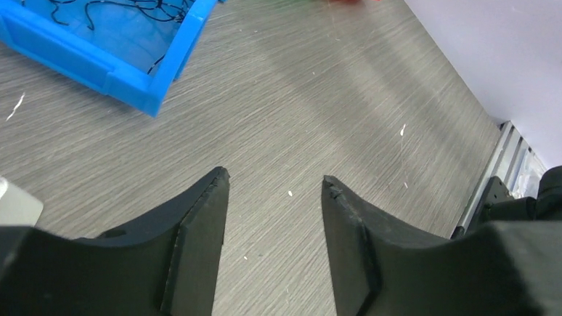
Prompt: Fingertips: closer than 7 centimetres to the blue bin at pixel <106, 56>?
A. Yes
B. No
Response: B. No

